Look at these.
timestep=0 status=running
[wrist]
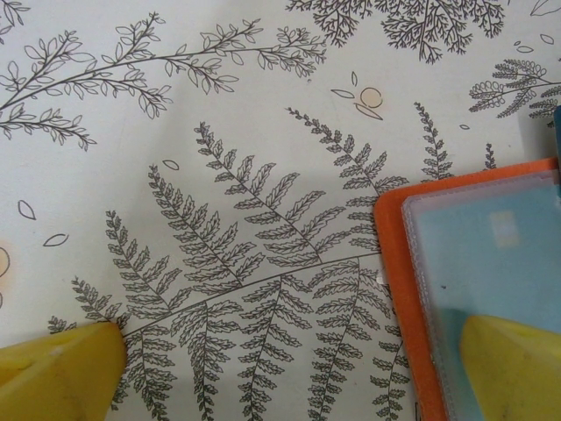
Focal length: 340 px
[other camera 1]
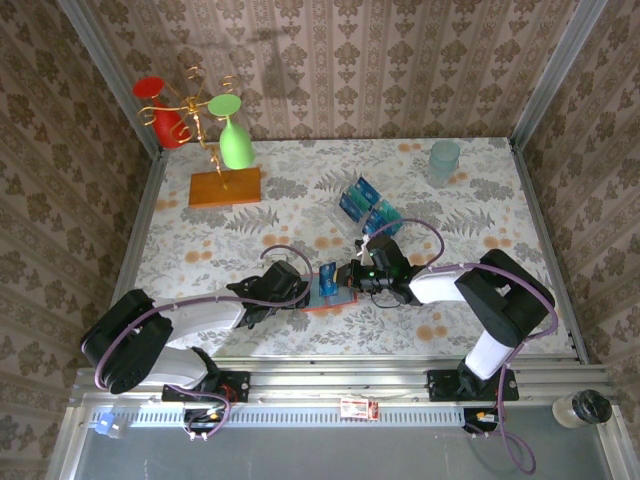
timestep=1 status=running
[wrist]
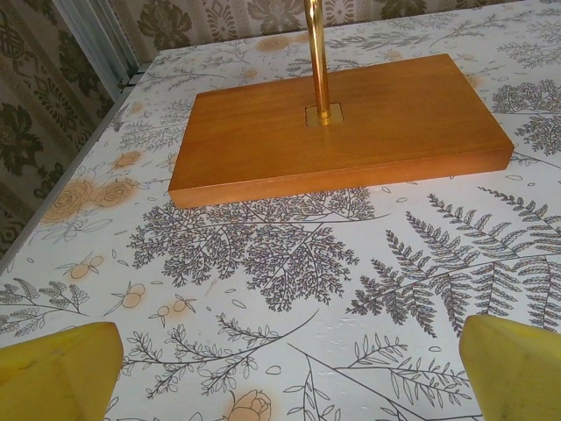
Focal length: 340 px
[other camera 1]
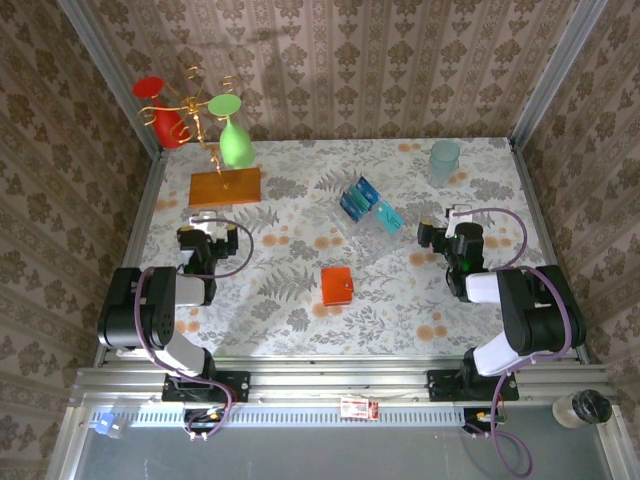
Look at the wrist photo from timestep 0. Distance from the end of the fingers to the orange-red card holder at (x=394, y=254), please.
4.0 centimetres.
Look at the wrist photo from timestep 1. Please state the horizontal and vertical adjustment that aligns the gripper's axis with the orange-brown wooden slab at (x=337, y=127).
Move 3.5 centimetres to the right and 2.1 centimetres up to align with the orange-brown wooden slab at (x=337, y=127).
